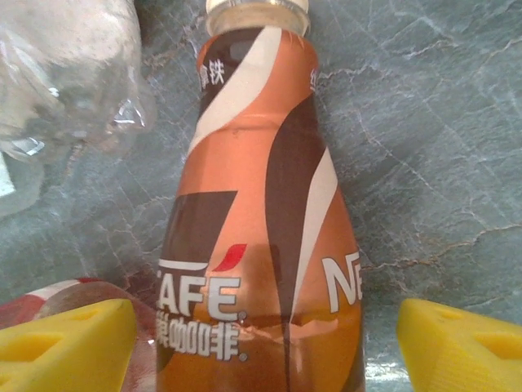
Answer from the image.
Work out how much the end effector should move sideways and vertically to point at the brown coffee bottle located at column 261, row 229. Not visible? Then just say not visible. 0.001 metres left, 0.034 metres up
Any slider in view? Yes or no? no
